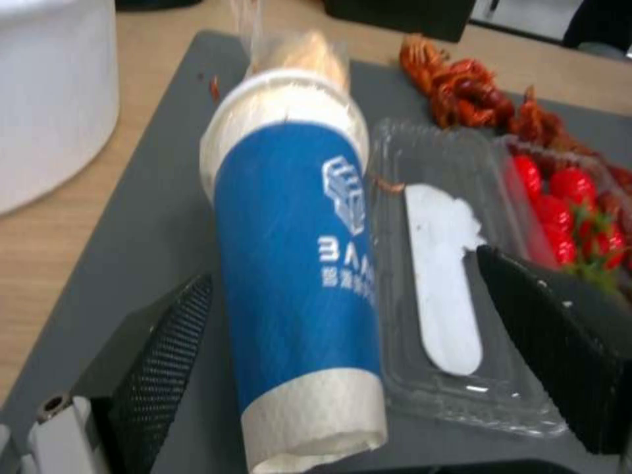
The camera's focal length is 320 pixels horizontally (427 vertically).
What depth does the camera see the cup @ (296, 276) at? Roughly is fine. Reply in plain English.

Maybe 12 cm.

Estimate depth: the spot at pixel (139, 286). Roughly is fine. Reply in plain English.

Looks like 18 cm.

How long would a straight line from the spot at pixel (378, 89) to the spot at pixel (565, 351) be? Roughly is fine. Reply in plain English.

Roughly 34 cm.

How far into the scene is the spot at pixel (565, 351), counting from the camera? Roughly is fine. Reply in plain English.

I'd estimate 8 cm.

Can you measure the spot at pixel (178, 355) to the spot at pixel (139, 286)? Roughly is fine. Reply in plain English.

It's about 10 cm.

